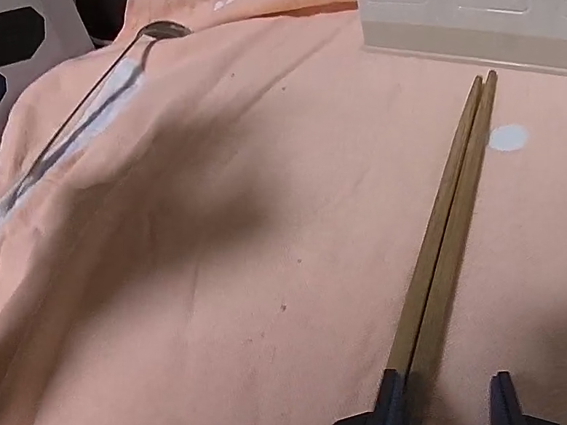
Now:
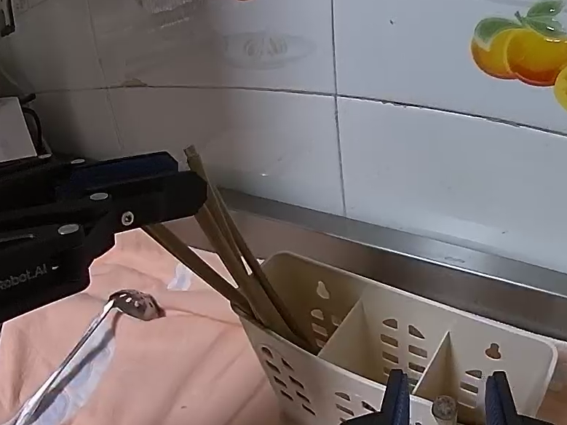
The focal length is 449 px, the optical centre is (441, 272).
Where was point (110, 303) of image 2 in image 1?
[142, 36]
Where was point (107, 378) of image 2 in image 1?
[131, 100]
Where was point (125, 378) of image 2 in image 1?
[155, 89]
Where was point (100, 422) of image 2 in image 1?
[119, 132]
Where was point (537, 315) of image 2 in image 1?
out of view
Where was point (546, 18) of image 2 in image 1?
out of view
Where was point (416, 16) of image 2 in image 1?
out of view
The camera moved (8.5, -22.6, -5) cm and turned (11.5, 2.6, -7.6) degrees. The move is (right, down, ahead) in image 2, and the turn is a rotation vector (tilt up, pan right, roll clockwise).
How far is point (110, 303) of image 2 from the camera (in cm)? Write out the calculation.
Same point in image 1: (142, 36)
Lens distortion: too large to triangulate
Depth by eye ≈ 37.8 cm
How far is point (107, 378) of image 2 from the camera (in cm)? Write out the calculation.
Same point in image 1: (131, 100)
Lens distortion: too large to triangulate
Depth by eye ≈ 35.5 cm
